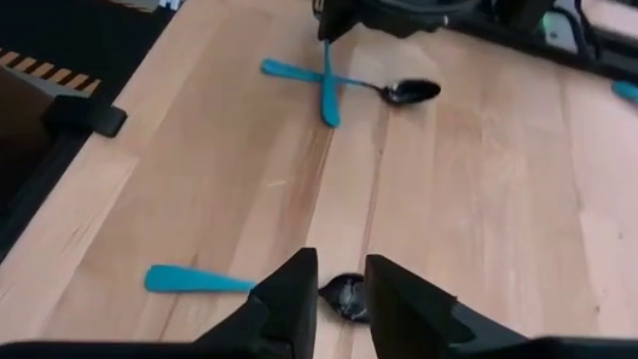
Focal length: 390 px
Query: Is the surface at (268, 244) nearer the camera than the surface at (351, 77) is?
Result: Yes
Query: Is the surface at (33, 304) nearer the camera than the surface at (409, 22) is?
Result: Yes
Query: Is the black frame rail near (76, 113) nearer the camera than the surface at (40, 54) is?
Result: Yes
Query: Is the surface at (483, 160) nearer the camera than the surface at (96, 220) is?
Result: No
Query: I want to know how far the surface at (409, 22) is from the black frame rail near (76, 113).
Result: 264 mm
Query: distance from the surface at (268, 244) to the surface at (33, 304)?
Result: 151 mm
